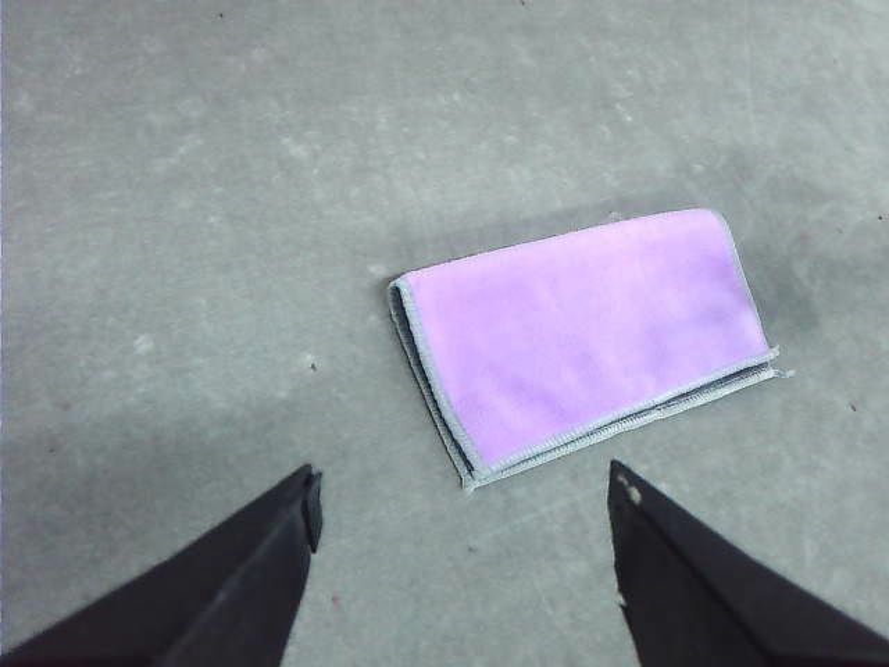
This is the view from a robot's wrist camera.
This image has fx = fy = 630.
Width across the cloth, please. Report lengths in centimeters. Probably around 12.3cm.
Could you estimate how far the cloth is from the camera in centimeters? Its depth is about 36.6cm.
